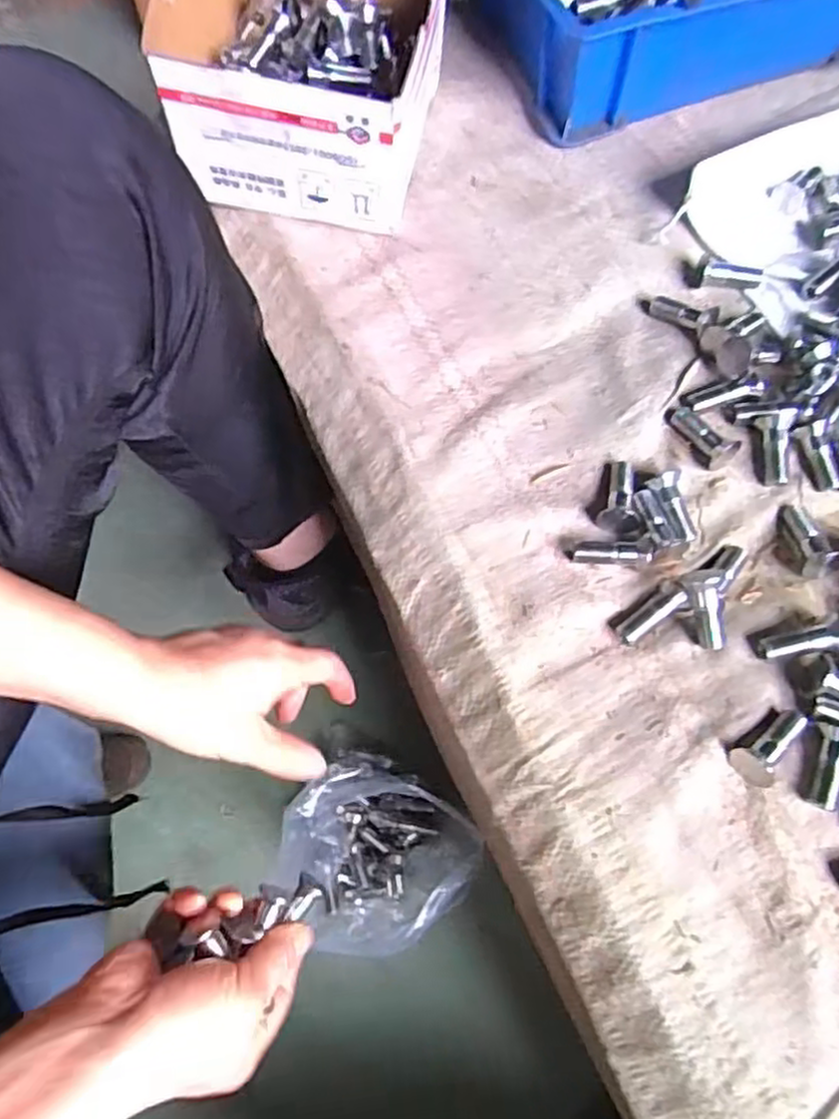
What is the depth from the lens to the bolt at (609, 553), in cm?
34.6
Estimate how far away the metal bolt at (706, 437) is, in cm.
36.8
